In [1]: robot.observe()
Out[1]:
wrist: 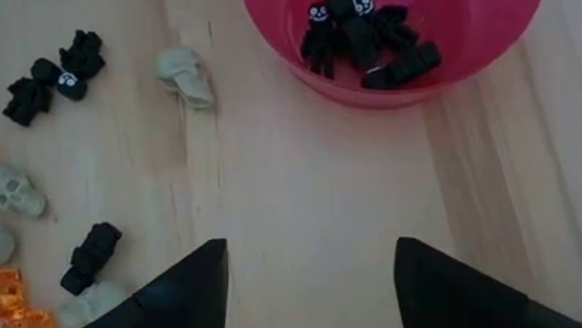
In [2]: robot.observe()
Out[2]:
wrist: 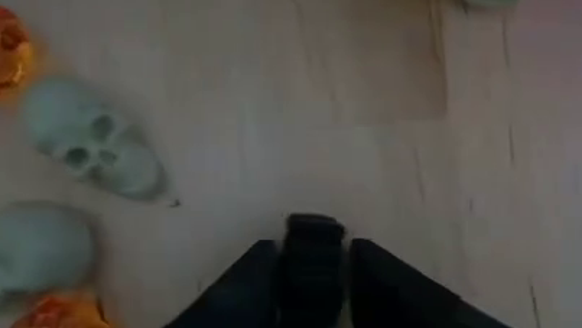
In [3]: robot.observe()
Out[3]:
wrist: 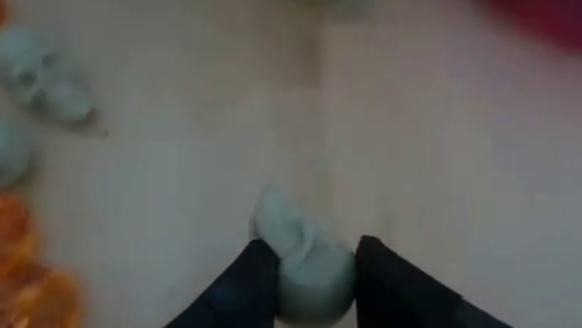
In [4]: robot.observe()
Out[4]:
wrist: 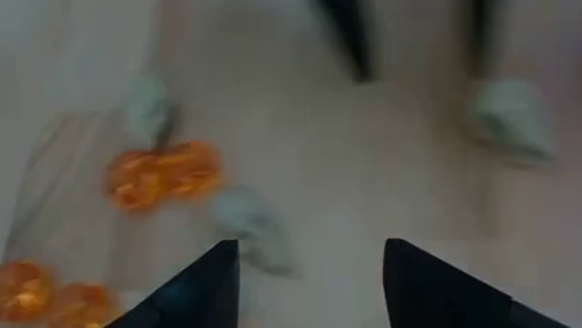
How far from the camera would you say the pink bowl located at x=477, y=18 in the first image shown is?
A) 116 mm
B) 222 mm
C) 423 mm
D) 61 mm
B
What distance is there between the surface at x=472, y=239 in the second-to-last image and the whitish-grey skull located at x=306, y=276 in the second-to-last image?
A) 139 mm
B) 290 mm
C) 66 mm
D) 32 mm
C
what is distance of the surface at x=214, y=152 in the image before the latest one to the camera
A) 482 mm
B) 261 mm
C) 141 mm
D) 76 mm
C
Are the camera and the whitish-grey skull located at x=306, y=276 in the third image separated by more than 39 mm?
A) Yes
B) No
A
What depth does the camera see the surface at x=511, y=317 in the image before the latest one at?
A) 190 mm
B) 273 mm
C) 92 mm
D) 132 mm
D
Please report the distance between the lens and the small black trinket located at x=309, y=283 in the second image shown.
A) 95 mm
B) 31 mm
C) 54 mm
A
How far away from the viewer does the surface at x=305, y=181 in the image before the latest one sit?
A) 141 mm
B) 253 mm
A
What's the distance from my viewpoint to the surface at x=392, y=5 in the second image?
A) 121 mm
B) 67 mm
A
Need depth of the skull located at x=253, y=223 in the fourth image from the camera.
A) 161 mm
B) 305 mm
A
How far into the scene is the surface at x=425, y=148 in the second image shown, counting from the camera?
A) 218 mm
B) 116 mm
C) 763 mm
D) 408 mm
B
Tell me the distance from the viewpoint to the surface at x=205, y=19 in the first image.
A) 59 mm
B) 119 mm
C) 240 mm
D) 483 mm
C
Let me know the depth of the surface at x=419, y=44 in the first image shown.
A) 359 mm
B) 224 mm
B
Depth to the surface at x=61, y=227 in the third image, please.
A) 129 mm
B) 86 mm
A
